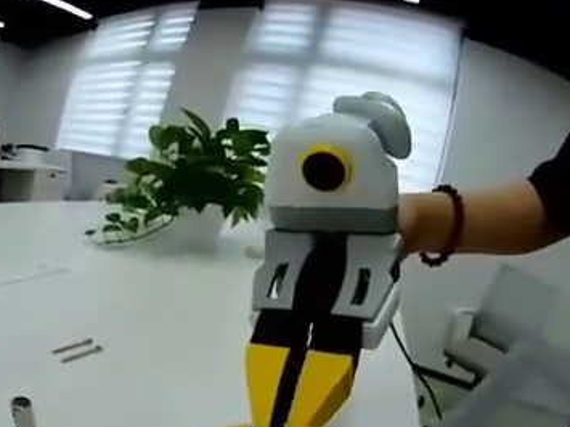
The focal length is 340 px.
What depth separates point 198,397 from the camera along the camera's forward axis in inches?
10.93

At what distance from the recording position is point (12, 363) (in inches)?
8.61

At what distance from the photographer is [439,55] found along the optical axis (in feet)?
7.862

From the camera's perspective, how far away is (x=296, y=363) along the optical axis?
139mm

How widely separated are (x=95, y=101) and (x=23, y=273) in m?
3.928

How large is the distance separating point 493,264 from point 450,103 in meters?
1.261

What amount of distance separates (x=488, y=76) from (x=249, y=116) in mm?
2038

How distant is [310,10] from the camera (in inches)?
106.51

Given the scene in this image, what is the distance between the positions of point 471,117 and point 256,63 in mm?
1829

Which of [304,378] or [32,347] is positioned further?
[32,347]

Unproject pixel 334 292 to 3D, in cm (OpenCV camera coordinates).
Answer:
(2.6, 4.0, 16.9)

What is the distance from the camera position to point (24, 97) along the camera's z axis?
4.010 meters

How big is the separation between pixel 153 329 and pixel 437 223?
0.343 meters

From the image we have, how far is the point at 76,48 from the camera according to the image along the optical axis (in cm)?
378.8

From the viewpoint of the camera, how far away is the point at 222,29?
2.943 meters

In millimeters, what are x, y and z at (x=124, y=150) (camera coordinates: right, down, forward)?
(-1674, -732, 3304)

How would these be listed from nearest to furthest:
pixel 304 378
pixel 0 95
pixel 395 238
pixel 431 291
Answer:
1. pixel 304 378
2. pixel 395 238
3. pixel 431 291
4. pixel 0 95

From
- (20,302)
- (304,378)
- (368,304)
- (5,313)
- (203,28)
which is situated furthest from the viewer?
(203,28)

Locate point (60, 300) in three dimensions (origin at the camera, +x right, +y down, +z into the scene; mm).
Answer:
(-301, 106, 372)

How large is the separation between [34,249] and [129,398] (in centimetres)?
46.1

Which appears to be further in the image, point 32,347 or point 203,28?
point 203,28

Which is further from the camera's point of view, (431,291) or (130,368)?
(431,291)

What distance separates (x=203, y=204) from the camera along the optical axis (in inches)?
32.02
